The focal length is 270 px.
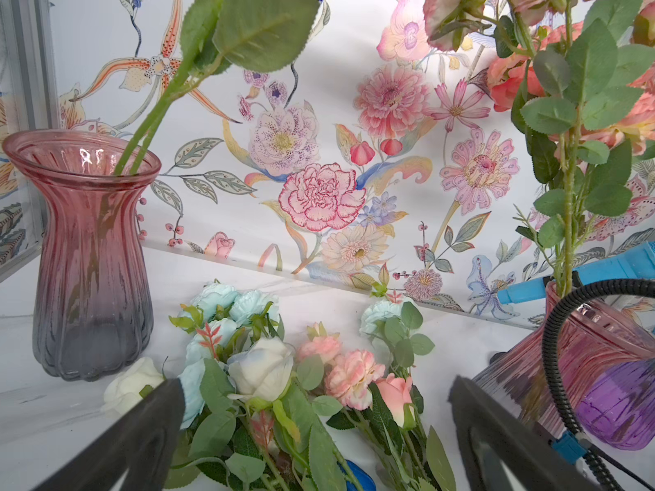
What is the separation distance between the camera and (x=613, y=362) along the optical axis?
0.282 metres

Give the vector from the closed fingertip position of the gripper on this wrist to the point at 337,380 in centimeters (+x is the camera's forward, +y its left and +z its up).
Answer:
(21.7, -1.4, -9.3)

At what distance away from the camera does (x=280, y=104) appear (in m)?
0.433

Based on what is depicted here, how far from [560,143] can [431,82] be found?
0.250 meters

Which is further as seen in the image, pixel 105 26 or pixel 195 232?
pixel 195 232

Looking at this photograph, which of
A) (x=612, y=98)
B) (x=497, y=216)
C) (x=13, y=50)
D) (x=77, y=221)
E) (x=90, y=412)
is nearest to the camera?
(x=77, y=221)

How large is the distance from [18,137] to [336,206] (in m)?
0.412

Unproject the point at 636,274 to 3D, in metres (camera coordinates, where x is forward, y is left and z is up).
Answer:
(0.392, -0.422, -0.037)

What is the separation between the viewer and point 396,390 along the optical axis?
326 millimetres

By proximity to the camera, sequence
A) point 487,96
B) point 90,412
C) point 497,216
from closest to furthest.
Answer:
point 90,412 < point 487,96 < point 497,216

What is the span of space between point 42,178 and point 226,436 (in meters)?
0.235

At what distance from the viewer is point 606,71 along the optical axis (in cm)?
22.3

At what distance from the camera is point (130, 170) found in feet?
0.705

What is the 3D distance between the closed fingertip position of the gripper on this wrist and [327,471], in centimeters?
20.5

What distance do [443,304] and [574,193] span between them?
0.432 m

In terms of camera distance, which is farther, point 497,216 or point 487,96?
point 497,216

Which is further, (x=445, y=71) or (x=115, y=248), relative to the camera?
(x=445, y=71)

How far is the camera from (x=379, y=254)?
0.586 metres

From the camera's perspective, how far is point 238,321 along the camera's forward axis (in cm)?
34.0

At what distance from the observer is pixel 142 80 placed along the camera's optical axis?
396 millimetres

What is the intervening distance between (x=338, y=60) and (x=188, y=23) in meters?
0.309

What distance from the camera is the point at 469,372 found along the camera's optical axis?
487mm

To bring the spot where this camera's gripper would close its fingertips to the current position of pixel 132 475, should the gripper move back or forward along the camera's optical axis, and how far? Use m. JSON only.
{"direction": "back", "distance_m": 0.023}

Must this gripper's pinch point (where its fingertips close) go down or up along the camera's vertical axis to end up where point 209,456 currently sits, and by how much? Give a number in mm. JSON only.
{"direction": "down", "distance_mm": 117}

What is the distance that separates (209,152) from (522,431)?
494 millimetres

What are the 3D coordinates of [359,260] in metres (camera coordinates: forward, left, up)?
(0.587, -0.066, -0.029)

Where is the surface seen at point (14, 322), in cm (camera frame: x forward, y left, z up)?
(29.5, 34.9, -8.0)
